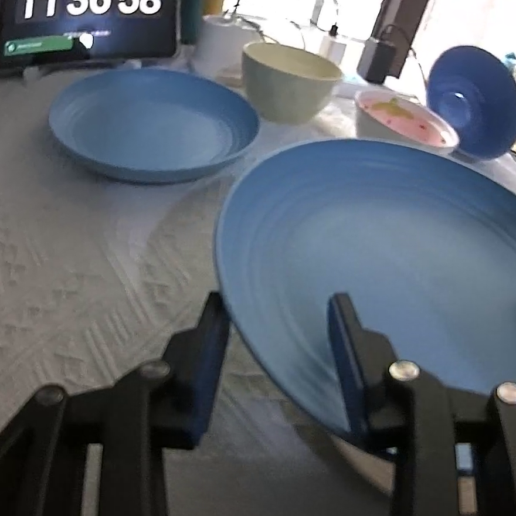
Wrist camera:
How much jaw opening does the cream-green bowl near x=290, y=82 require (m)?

about 0.096 m

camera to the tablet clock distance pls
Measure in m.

about 0.335 m

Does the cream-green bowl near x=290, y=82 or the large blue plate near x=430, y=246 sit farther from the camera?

the cream-green bowl

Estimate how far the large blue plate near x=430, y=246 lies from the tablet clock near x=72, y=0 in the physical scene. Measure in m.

about 0.463 m

